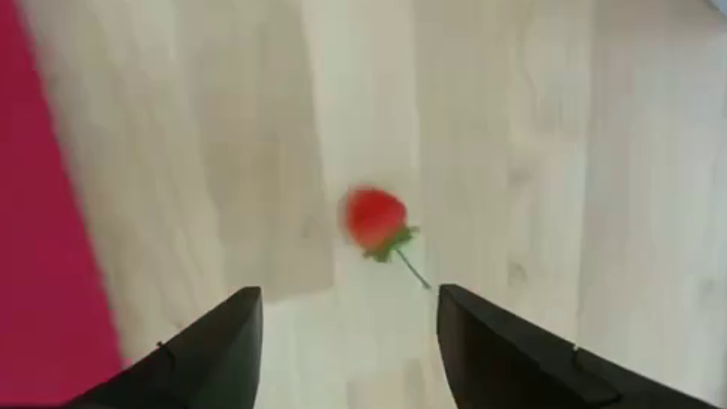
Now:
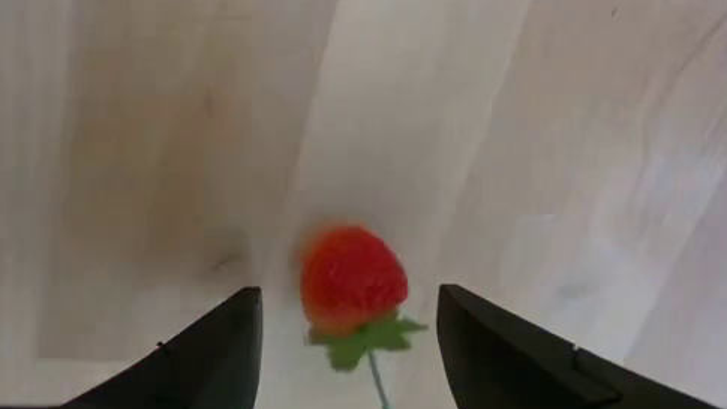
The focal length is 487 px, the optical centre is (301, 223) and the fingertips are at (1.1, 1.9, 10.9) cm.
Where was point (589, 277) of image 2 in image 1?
[529, 165]
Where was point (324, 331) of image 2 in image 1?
[370, 247]
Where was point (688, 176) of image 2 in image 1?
[566, 72]
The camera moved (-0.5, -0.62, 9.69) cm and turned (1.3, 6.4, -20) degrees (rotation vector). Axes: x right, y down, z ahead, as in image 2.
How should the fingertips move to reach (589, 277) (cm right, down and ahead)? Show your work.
In image 1: (529, 165)
Lens distortion: small
With the camera's turn undone = (529, 165) rotated by (-1.3, -6.4, 20) degrees = (470, 247)
Parallax in x = 470 − 589 = -119 px
Pixels from centre = 470 − 301 = 169 px
Depth = (focal length × move right − pixels from centre × move ahead) / parallax = (487 × (-0.5) − 169 × 9.69) / (-119) = (-243.5 − 1637.61) / (-119) = -1881.11 / (-119) = 15.8 cm
Right of the camera = (x − centre x) × depth / focal length = (589 − 301) × 15.8 / 487 = 9.3 cm
Down from the camera = (y − centre y) × depth / focal length = (277 − 223) × 15.8 / 487 = 1.8 cm
Offset = (right, down, depth) − fingertips = (9.3, 1.8, 15.8) − (1.1, 1.9, 10.9) = (8.2, -0.1, 4.9) cm
Between the fingers? no
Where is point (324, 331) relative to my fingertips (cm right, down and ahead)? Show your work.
In image 1: (370, 247)
Lens distortion: small
With the camera's turn undone = (370, 247) rotated by (-1.3, -6.4, 20) degrees = (302, 270)
Parallax in y = 270 − 331 = -61 px
Pixels from centre = 270 − 223 = 47 px
Depth = (focal length × move down − pixels from centre × move ahead) / parallax = (487 × (-0.62) − 47 × 9.69) / (-61) = (-301.94 − 455.43) / (-61) = -757.37 / (-61) = 12.4 cm
Right of the camera = (x − centre x) × depth / focal length = (324 − 301) × 12.4 / 487 = 0.6 cm
Down from the camera = (y − centre y) × depth / focal length = (331 − 223) × 12.4 / 487 = 2.7 cm
Offset = (right, down, depth) − fingertips = (0.6, 2.7, 12.4) − (1.1, 1.9, 10.9) = (-0.5, 0.8, 1.5) cm
Between the fingers? maybe
